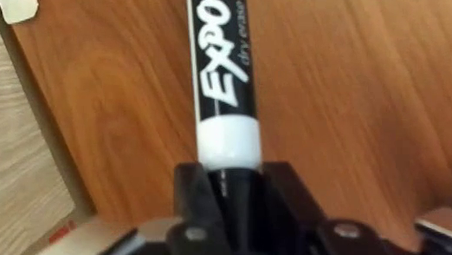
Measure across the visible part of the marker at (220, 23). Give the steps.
Real size ≈ 1.7 cm
Edge pixels: (189, 26), (247, 21)
Apparent size = sqrt((247 - 189)^2 + (26 - 21)^2) = 58 px
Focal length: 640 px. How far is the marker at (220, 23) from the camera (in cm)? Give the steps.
Depth = focal length * real size / apparent size = 640 * 1.7 / 58 = 18.8 cm
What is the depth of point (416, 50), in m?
0.28
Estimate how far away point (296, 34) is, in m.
0.30
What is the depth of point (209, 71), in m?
0.18
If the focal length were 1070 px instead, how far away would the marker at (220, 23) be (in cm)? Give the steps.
Depth = focal length * real size / apparent size = 1070 * 1.7 / 58 = 31.4 cm
